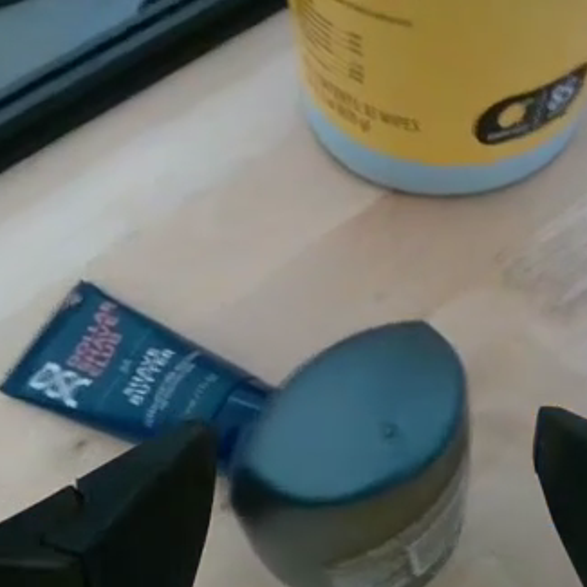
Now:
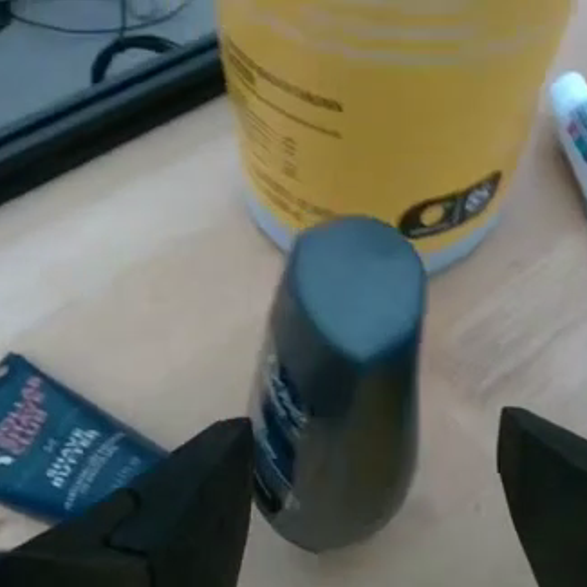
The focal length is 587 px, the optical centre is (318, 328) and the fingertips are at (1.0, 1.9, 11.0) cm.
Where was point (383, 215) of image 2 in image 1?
[458, 118]
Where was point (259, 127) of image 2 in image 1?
[321, 27]
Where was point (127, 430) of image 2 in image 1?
[201, 349]
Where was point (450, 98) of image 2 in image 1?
out of view
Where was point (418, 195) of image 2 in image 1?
[496, 94]
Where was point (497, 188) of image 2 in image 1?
[583, 84]
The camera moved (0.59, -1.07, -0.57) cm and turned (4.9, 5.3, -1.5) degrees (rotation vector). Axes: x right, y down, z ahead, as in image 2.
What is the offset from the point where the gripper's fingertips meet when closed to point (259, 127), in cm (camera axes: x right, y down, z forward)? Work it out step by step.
Same point in image 1: (321, 27)
Lens distortion: small
Without the rotation = (321, 27) rotated by (-4.9, -5.3, 1.5) degrees = (274, 87)
Disparity in y = 87 - 127 = -40 px
Pixels from centre = 87 - 328 = -241 px
Depth = (focal length * move down - pixels from centre * move ahead) / disparity = (587 * (-1.07) - (-241) * (-0.57)) / (-40) = (-628.09 - 137.37) / (-40) = -765.46 / (-40) = 19.1 cm
Right of the camera = (x - centre x) * depth / focal length = (259 - 318) * 19.1 / 587 = -1.9 cm
Down from the camera = (y - centre y) * depth / focal length = (127 - 328) * 19.1 / 587 = -6.5 cm
From the fingertips = (right, down, depth) - fingertips = (-1.9, -6.5, 19.1) - (1.0, 1.9, 11.0) = (-2.9, -8.4, 8.1) cm
If I closed now, would that point be between the fingertips? no
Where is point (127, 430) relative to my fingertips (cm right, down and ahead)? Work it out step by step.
Same point in image 1: (201, 349)
Lens distortion: small
Without the rotation = (201, 349) rotated by (-4.9, -5.3, 1.5) degrees = (141, 397)
Disparity in y = 397 - 430 = -33 px
Pixels from centre = 397 - 328 = 69 px
Depth = (focal length * move down - pixels from centre * move ahead) / disparity = (587 * (-1.07) - 69 * (-0.57)) / (-33) = (-628.09 - (-39.33)) / (-33) = -588.76 / (-33) = 17.8 cm
Right of the camera = (x - centre x) * depth / focal length = (127 - 318) * 17.8 / 587 = -5.8 cm
Down from the camera = (y - centre y) * depth / focal length = (430 - 328) * 17.8 / 587 = 3.1 cm
From the fingertips = (right, down, depth) - fingertips = (-5.8, 3.1, 17.8) - (1.0, 1.9, 11.0) = (-6.8, 1.2, 6.8) cm
If I closed now, would that point be between the fingertips? no
